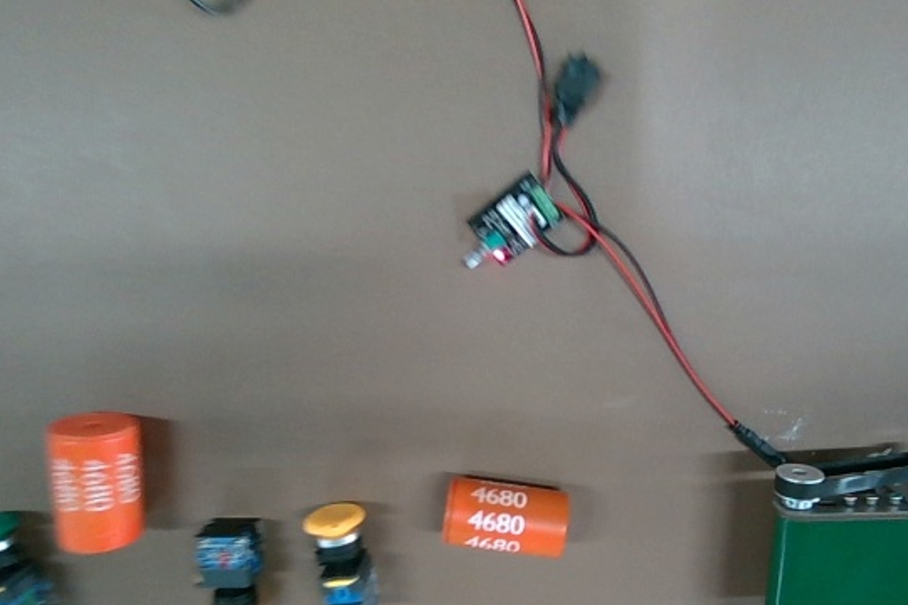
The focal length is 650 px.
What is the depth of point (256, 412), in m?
0.436
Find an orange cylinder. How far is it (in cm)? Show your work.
Pixel: (95, 447)
Opposite edges: (91, 414), (103, 551)
Size in the image = sqrt((103 - 91)**2 + (551 - 414)**2) = 138 px
Physical size ~ 8.9 cm
Distance from the camera = focal length * physical size / size in the image = 650 * 8.9 / 138 = 41.9 cm
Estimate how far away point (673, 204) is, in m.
0.405
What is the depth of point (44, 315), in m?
0.412
